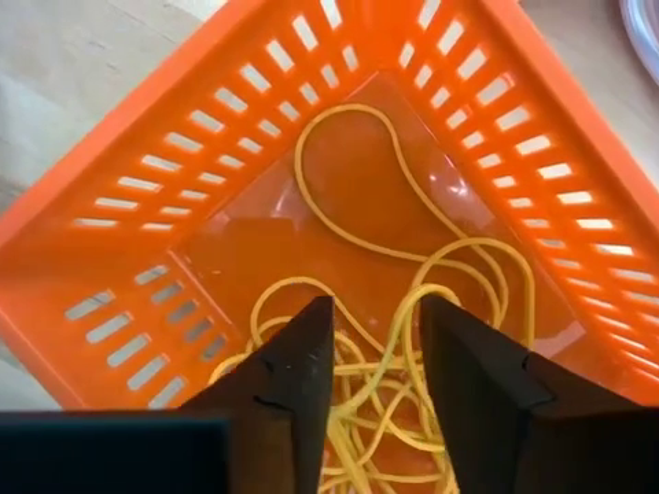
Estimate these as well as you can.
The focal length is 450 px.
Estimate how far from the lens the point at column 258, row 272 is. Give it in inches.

5.5 in

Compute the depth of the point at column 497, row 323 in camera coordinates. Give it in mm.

132 mm

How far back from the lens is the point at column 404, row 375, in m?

0.131 m

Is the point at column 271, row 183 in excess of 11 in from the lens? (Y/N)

N

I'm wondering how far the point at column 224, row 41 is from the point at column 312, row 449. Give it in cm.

7.2 cm

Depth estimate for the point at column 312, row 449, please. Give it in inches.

2.9 in

